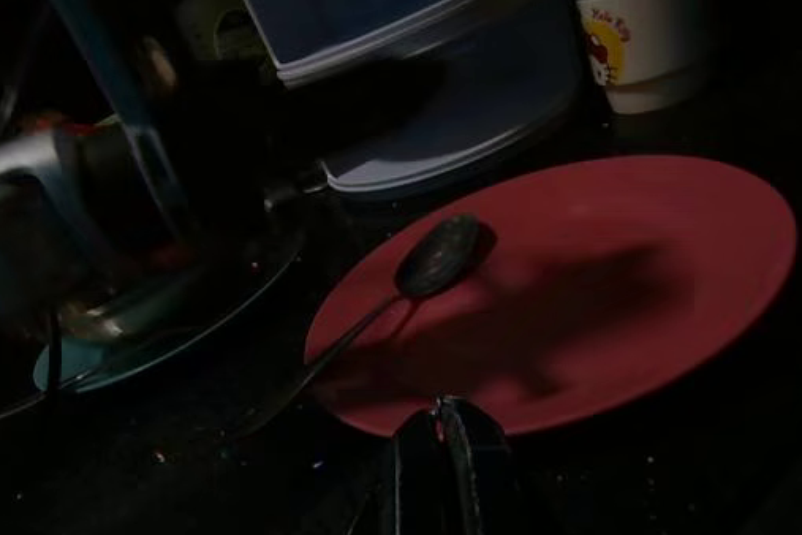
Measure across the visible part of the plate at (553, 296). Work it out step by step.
Physical size: about 20.7 cm
Opposite edges: (329, 372), (791, 217)
Size in pixels = sqrt((791 - 329)^2 + (372 - 217)^2) = 487 px
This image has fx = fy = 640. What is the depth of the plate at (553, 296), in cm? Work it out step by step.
Distance = focal length * physical size / size in pixels = 640 * 20.7 / 487 = 27.2 cm
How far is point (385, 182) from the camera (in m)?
0.51
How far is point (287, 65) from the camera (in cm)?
51.5
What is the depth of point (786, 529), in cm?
18.0
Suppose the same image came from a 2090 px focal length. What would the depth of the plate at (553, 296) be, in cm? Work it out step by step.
Distance = focal length * physical size / size in pixels = 2090 * 20.7 / 487 = 88.8 cm
